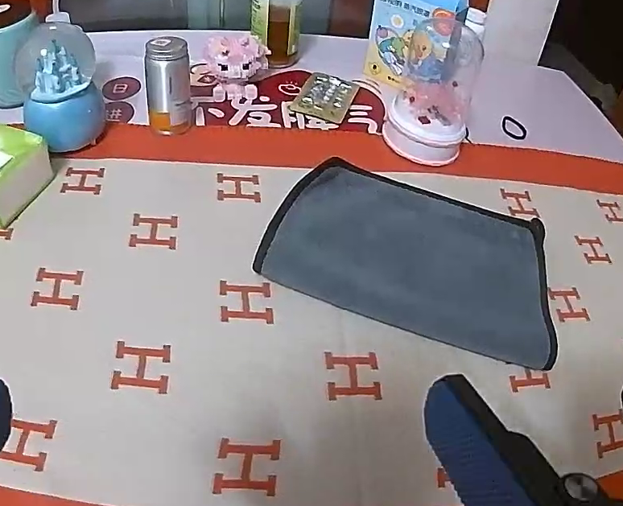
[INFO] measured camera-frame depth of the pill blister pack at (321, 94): 67.1 cm
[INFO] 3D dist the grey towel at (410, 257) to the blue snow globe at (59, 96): 41.8 cm
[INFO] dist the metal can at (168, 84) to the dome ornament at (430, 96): 31.0 cm
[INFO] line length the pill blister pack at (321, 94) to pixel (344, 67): 11.4 cm
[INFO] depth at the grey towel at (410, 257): 49.2 cm
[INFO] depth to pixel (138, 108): 61.1 cm
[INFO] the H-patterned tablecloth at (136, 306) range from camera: 41.8 cm
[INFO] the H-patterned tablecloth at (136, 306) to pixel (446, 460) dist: 36.2 cm
